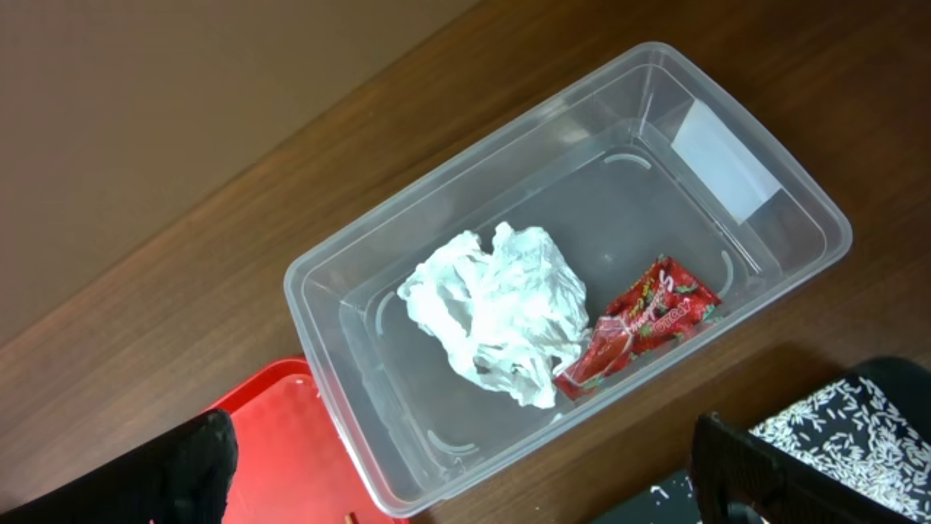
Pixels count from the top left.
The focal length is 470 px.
<question>Would moving the gripper 570 millimetres in its pointing direction leave it still before the red wrapper?</question>
<answer>no</answer>
<question>In the left-right direction, how far is the red tray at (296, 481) from the fingers? I need it in mm. A rough figure will do. Don't use digits.</question>
<answer>left one hundred thirty-eight millimetres</answer>
<question>How far across, left or right, is the red wrapper from the jaws? I need it in mm. A rough figure will do. Don't use digits.</question>
<answer>right one hundred forty-seven millimetres</answer>
<question>To aim at the red tray, must I shift up or down in what my camera sees?</question>
<answer>down</answer>
